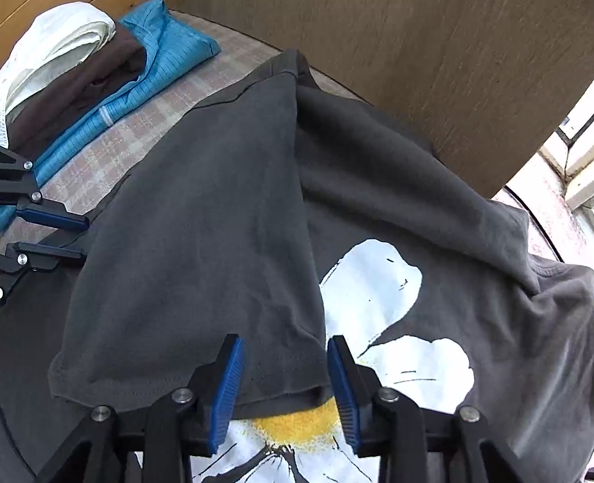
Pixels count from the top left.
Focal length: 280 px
sensor-to-point (105, 108) distance (cm): 22.5
sensor-to-point (224, 471) distance (cm): 11.1
point (517, 308) depth estimate (cm): 14.8
